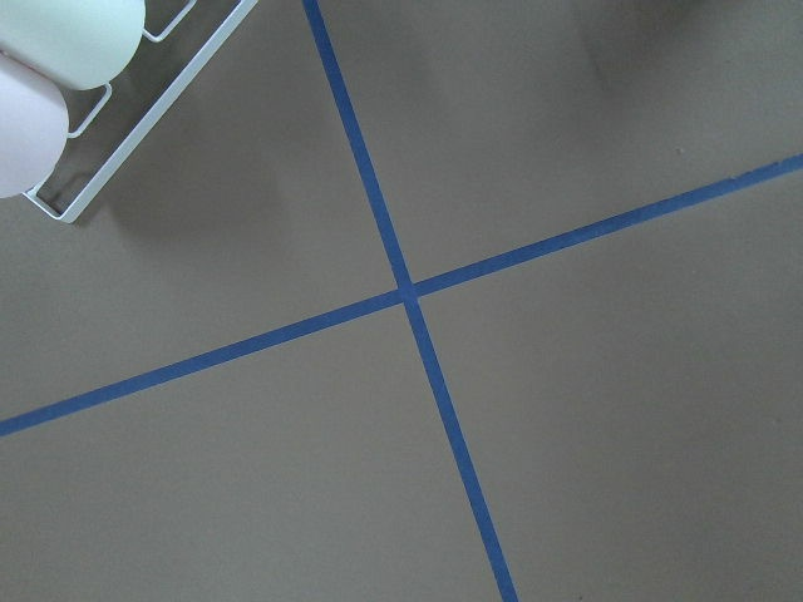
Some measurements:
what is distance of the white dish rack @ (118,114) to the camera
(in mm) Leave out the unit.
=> 401
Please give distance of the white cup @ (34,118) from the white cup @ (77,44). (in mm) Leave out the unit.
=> 44
